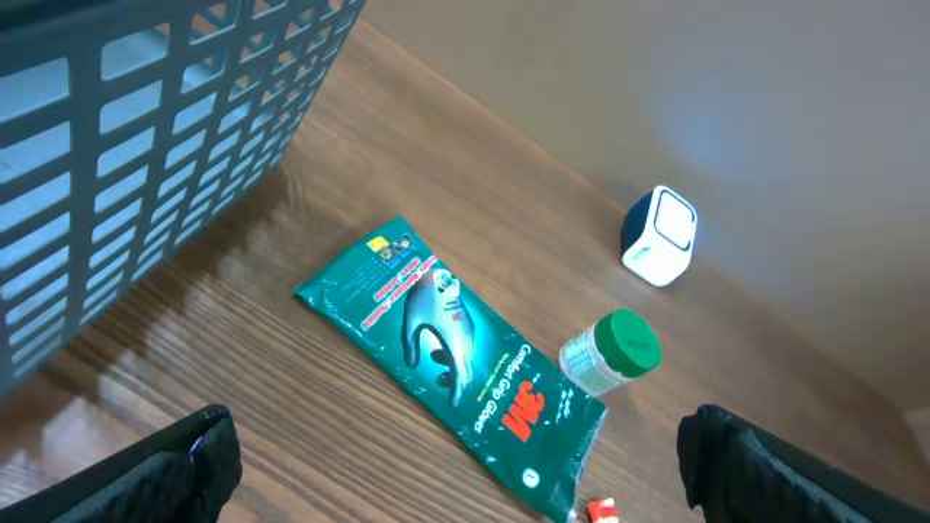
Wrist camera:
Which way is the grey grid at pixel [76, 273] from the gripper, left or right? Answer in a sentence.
Relative to the end effector, the grey grid at pixel [76, 273] falls on the left.

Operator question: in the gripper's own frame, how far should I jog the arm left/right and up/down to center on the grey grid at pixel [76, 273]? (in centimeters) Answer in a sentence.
The in-plane displacement from the gripper axis to the grey grid at pixel [76, 273] amounts to 19.1 cm to the left and 3.3 cm down.

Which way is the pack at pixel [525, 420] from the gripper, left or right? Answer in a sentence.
Relative to the end effector, the pack at pixel [525, 420] falls on the right.

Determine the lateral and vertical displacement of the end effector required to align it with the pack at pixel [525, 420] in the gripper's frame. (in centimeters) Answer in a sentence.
To center the pack at pixel [525, 420] on the tool axis, the gripper moves 5.2 cm to the right and 24.1 cm down.

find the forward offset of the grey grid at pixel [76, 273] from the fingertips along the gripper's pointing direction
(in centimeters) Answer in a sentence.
Depth-wise, along the approach, the grey grid at pixel [76, 273] lies in front of the fingers by 13.1 cm.

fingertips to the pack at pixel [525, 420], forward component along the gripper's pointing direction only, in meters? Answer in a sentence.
Along the tool axis, the pack at pixel [525, 420] sits beyond the tool tip by 0.246 m.

